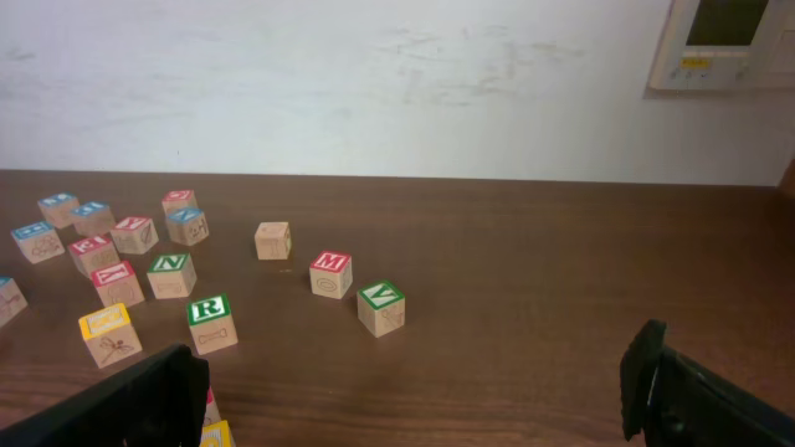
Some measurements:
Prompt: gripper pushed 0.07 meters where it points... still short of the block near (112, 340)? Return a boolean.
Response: True

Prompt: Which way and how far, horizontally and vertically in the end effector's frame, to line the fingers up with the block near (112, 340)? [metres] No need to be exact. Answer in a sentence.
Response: Aligning the claw with the block near (112, 340) in gripper coordinates takes 0.22 meters left and 0.14 meters down.

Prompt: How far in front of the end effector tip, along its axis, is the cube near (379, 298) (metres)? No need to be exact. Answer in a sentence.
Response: Ignoring sideways offset, the cube near (379, 298) is ahead of the fingertips along the approach axis by 0.20 meters.

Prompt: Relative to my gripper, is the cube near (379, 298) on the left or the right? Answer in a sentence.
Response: To center on the cube near (379, 298), the arm must translate left.

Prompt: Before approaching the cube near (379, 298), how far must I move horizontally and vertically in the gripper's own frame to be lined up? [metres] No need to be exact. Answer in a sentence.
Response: The alignment correction needed for the cube near (379, 298) in the end effector's frame is 0.01 meters left and 0.12 meters down.

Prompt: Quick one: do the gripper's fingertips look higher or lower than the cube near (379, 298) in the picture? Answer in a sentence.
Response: In the picture, the gripper's fingertips appear lower than the cube near (379, 298).

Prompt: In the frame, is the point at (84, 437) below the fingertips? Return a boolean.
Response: True.

